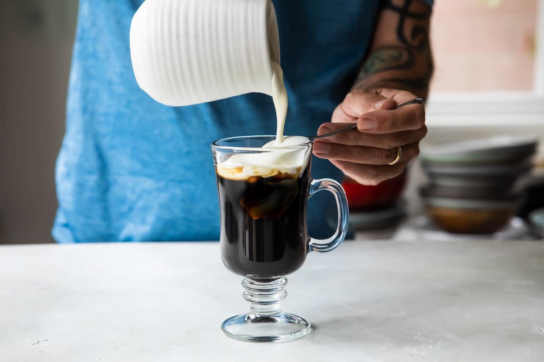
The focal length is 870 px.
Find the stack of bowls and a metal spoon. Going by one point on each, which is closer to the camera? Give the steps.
Stack of bowls: pixel (475, 182), depth ~ 118.0 cm
Metal spoon: pixel (354, 124), depth ~ 66.1 cm
Comparison: 66.1 < 118.0
Answer: metal spoon
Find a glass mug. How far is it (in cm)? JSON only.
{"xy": [269, 233], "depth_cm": 61.5}
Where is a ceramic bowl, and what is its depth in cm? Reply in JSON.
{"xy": [481, 150], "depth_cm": 116.3}
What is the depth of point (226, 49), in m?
0.592
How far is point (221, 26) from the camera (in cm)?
59.0
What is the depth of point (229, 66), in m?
0.595
